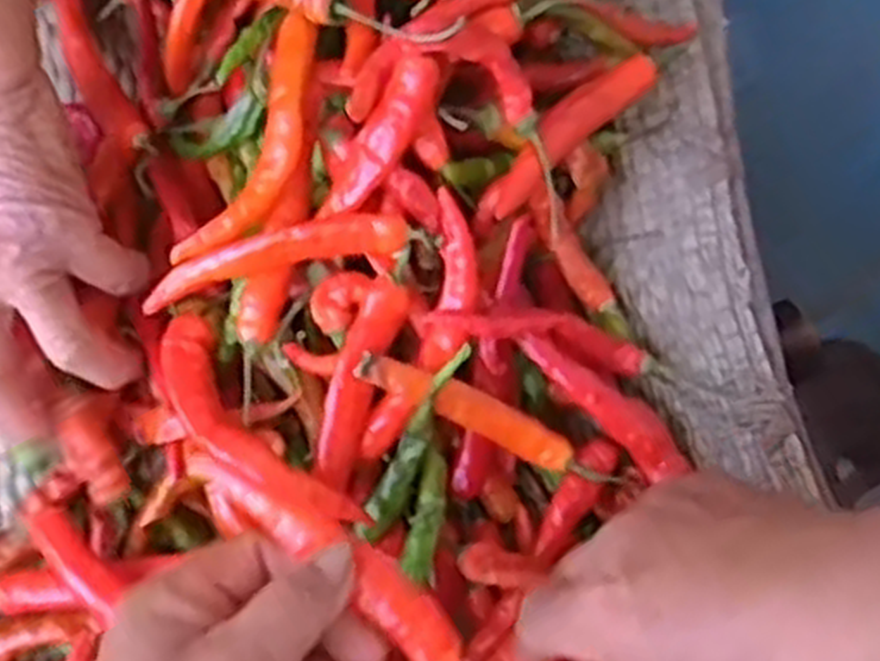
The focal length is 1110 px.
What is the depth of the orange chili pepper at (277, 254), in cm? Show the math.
Edge pixels: (153, 289), (409, 232)
Physical size ≈ 9.6 cm
Apparent size = √((409 - 153)² + (289 - 232)²) = 262 px
Depth = focal length · physical size / apparent size = 1110 · 9.6 / 262 = 40.7 cm
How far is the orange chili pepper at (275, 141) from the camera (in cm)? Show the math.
Edge pixels: (299, 10), (177, 266)
Physical size ≈ 10.4 cm
Apparent size = √((299 - 177)² + (266 - 10)²) = 284 px
Depth = focal length · physical size / apparent size = 1110 · 10.4 / 284 = 40.6 cm
